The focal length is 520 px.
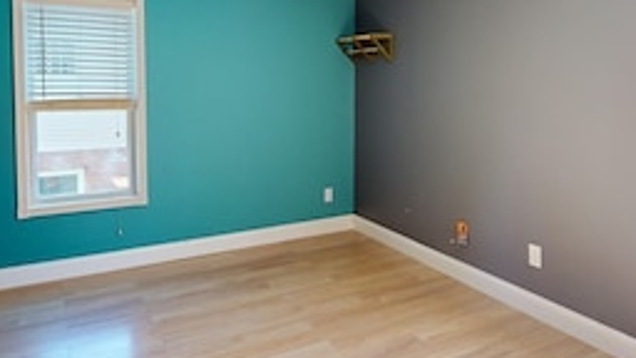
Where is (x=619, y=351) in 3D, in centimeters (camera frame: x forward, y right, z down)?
(257, 142, 78)

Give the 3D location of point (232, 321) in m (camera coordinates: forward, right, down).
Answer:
(2.95, -0.45, 0.73)

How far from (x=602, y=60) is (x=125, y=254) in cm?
316

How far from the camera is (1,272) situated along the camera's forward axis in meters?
3.36

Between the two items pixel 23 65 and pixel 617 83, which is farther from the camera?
pixel 23 65

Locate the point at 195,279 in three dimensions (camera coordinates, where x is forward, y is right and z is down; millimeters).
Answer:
(3519, -789, 610)

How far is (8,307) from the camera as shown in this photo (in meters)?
3.15

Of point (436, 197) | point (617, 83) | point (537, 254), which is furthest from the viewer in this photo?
point (436, 197)

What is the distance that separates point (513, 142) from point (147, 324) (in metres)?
2.26

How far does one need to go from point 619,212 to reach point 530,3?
1.17 meters

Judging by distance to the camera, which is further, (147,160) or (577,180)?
(147,160)

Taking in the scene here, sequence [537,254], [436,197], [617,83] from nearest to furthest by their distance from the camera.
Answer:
[617,83] → [537,254] → [436,197]

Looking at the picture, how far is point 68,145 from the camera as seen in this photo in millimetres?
3507

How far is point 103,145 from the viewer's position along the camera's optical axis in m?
3.60

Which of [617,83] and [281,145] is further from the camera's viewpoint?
[281,145]

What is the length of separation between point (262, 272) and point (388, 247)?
105 cm

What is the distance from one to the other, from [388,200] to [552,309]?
1513mm

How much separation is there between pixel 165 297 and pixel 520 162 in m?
2.23

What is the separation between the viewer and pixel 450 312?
306cm

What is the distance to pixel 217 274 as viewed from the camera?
3.60 m

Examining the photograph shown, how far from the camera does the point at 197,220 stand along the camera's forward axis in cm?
391

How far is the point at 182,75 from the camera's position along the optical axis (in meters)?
3.68

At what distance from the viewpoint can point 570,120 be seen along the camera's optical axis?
8.65 ft
